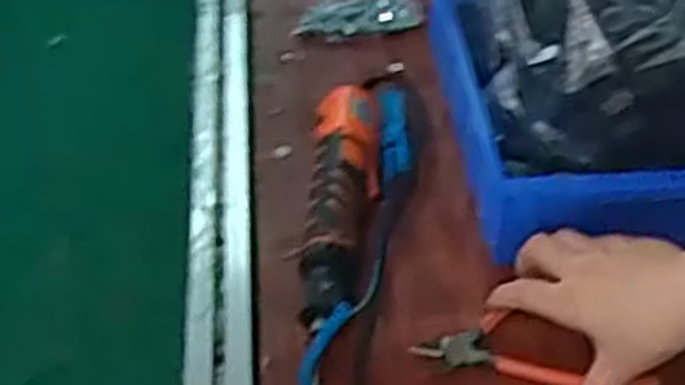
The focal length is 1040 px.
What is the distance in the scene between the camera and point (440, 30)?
822 millimetres

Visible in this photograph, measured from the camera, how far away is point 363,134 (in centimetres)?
77.1

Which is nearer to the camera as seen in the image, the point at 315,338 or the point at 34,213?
the point at 315,338

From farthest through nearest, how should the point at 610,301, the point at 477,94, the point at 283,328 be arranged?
the point at 477,94 → the point at 283,328 → the point at 610,301

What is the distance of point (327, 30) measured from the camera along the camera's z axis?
3.033ft

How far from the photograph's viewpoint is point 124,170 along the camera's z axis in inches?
30.47

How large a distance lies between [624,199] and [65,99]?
1.436ft

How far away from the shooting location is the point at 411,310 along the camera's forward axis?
27.20 inches

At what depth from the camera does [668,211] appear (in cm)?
66.8

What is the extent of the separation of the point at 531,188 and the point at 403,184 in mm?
132

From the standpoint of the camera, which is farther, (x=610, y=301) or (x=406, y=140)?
(x=406, y=140)

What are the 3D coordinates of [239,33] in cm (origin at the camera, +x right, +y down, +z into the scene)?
(-8.7, -13.5, 87.9)

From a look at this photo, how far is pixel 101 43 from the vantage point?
864mm

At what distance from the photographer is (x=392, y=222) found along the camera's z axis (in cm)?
74.2

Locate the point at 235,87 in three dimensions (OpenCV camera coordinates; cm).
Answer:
(-8.6, -8.4, 82.8)

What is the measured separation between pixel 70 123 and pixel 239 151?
13.4 cm

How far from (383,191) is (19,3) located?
0.372m

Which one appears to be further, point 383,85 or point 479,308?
point 383,85

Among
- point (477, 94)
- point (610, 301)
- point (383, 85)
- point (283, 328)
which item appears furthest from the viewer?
point (383, 85)

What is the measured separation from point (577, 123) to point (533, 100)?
33mm

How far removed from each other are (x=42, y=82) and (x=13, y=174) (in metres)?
0.112

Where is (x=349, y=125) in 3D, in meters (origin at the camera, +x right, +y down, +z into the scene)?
(0.005, -0.050, 0.771)

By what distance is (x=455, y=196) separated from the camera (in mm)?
783
